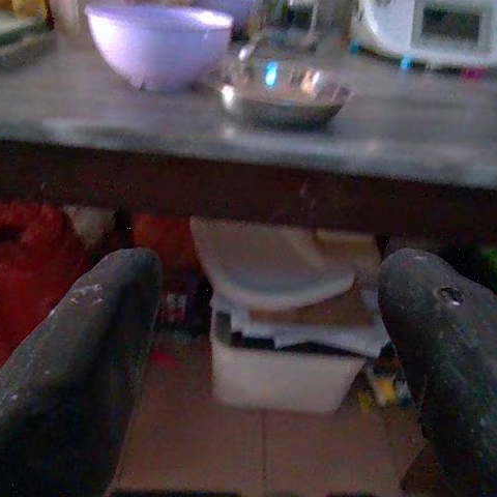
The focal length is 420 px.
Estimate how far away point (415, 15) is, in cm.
62.7
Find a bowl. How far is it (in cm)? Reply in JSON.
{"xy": [162, 47], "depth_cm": 36.2}
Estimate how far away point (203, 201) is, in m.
0.36
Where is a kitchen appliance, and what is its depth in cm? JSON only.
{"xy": [444, 33], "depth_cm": 62.6}
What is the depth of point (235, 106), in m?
0.36
